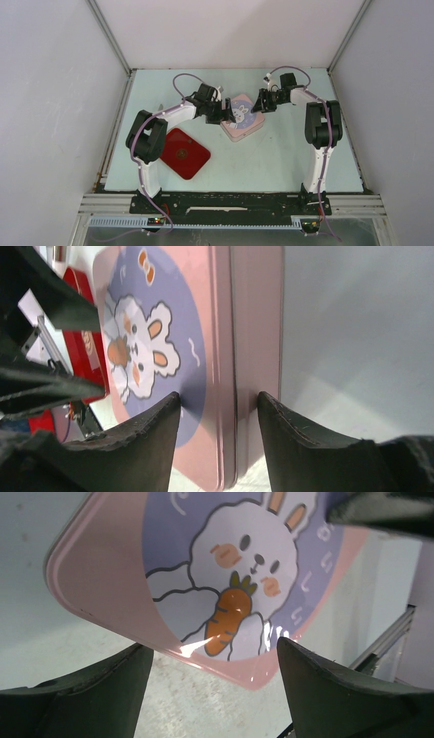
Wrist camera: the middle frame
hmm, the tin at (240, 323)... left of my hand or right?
Right.
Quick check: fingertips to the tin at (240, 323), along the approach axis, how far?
0.7 in.
